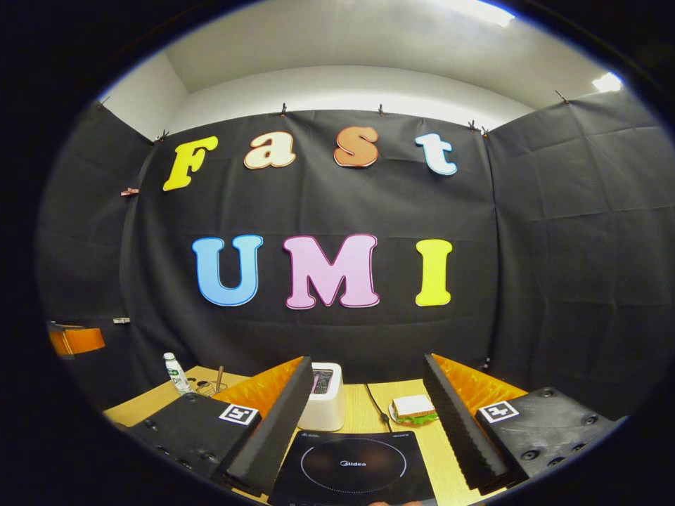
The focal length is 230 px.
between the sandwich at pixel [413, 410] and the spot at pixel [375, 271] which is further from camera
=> The spot at pixel [375, 271]
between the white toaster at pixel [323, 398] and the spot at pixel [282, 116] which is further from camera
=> The spot at pixel [282, 116]
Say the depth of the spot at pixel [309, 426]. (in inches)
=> Around 16 in
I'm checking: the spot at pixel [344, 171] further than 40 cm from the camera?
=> Yes
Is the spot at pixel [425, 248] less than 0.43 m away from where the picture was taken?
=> No
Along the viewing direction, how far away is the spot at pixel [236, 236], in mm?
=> Around 843 mm
